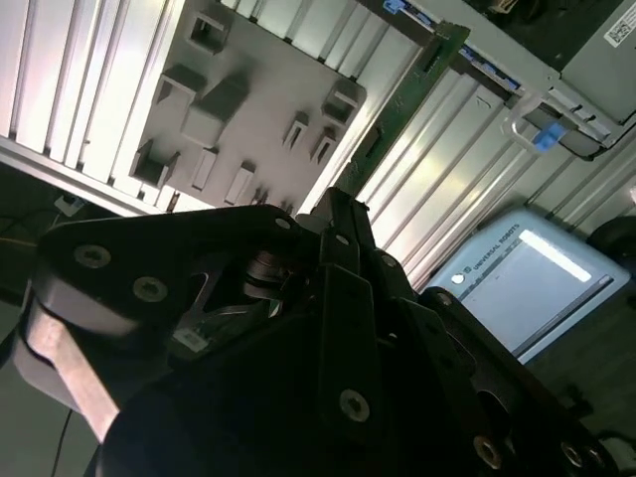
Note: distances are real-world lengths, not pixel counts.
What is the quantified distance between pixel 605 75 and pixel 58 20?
0.496 meters

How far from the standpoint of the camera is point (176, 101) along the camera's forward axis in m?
0.436

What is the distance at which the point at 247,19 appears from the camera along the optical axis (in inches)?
15.57

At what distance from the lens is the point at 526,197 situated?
50.2 centimetres

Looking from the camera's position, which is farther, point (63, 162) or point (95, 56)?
point (63, 162)

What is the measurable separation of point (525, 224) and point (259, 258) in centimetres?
46.5

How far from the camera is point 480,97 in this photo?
17.16 inches

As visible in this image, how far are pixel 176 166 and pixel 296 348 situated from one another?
446 mm

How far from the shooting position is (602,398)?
6.790 ft

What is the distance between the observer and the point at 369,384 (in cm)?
7.2

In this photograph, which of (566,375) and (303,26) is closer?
(303,26)

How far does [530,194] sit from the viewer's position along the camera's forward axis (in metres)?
0.500

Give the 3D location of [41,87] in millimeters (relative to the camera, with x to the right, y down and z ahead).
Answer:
(-310, -166, 438)

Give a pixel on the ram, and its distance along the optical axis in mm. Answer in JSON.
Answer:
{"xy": [397, 120], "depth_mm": 167}

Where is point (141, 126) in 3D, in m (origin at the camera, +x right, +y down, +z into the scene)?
(-0.206, -0.128, 0.461)

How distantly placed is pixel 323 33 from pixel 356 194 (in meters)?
0.302

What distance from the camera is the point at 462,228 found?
0.529 metres

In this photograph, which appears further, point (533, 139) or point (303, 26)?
point (303, 26)
